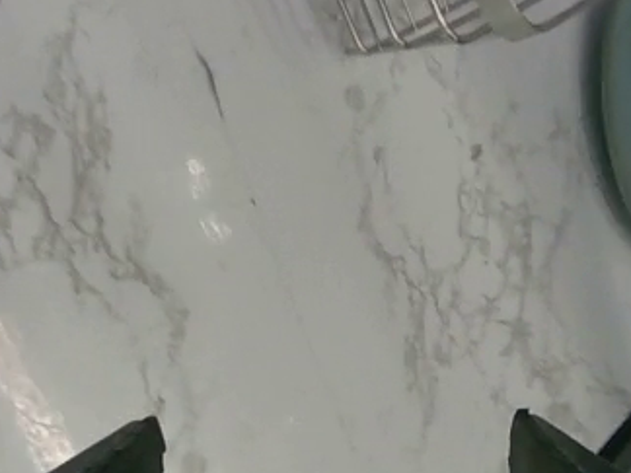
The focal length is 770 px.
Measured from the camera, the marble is 10.9 inches away.
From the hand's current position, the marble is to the left.
